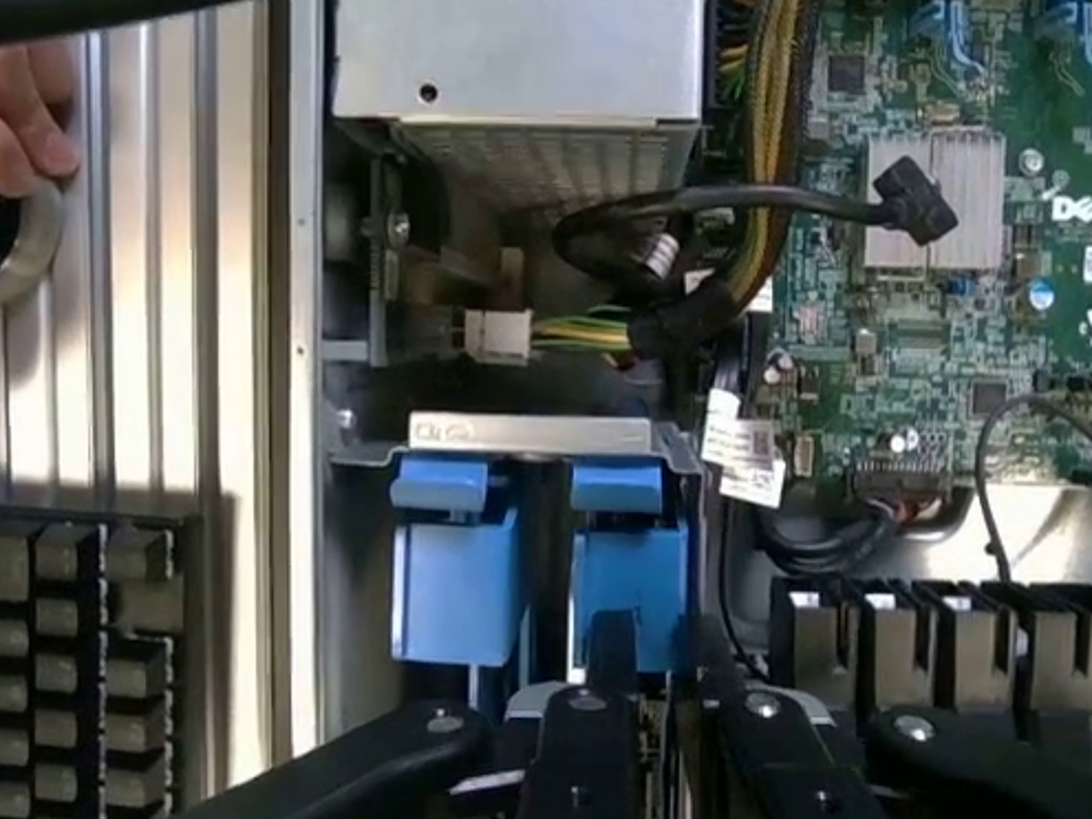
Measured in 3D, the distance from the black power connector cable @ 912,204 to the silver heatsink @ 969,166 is 6.3 cm.
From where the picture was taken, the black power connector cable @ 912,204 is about 22.9 cm away.
